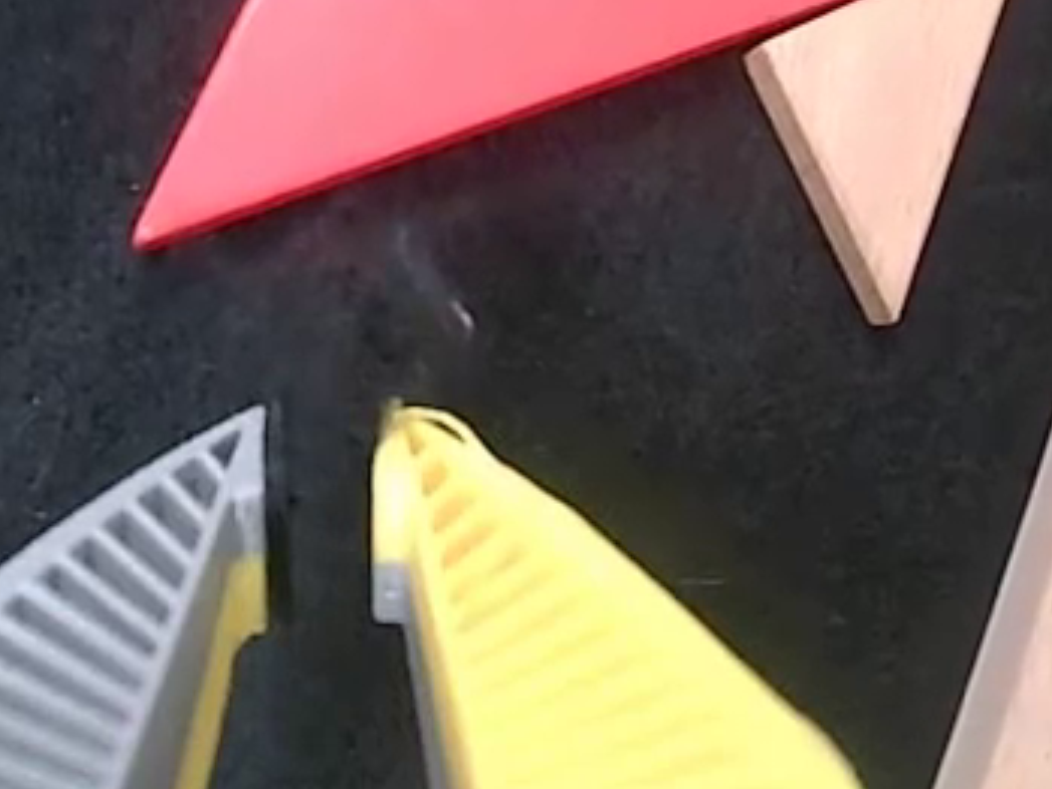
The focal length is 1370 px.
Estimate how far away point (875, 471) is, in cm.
15.5
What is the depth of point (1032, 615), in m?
0.152
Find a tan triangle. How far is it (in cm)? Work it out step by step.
Pixel: (863, 88)
Edge pixels: (747, 59), (959, 128)
Size in the image = √((959 - 747)² + (128 - 59)²) = 223 px
Physical size ≈ 2.4 cm
Distance = focal length × physical size / size in the image = 1370 × 2.4 / 223 = 14.7 cm
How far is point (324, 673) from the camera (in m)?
0.150
